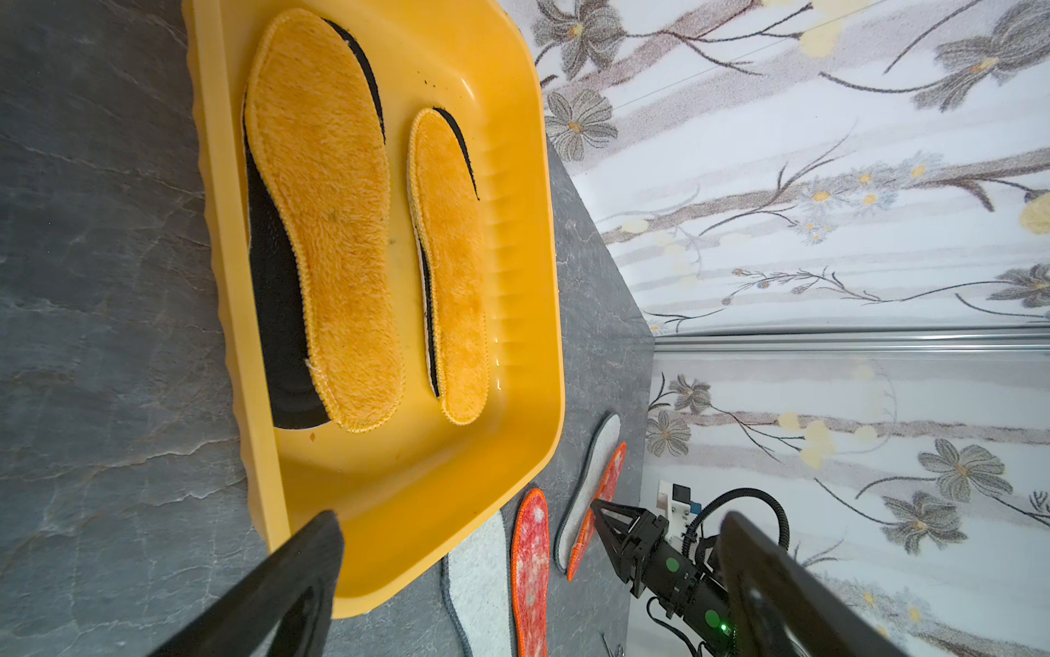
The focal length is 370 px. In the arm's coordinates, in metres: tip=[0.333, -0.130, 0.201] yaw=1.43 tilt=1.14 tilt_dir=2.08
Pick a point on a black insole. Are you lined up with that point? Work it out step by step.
Black insole: at (272, 295)
Spot straight below the gripper: (223, 452)
Gap right in the image ≈ 0.008 m
Gap up in the image ≈ 0.076 m
Image right, in the arm's axes = (cos(yaw), sin(yaw)) = (cos(1.43), sin(1.43)) = (0.140, 0.990)
Image up, in the arm's axes = (-sin(yaw), cos(yaw)) = (-0.990, 0.140)
Move = gap right * image right + gap up * image up = 0.008 * (0.140, 0.990) + 0.076 * (-0.990, 0.140) = (-0.074, 0.019) m
Target = tip + move = (0.333, -0.130) + (-0.074, 0.019) = (0.259, -0.111) m
Distance to move = sqrt((-0.074)^2 + 0.019^2) = 0.076 m
Lined up (within 0.02 m)? 0.076 >= 0.02, so no
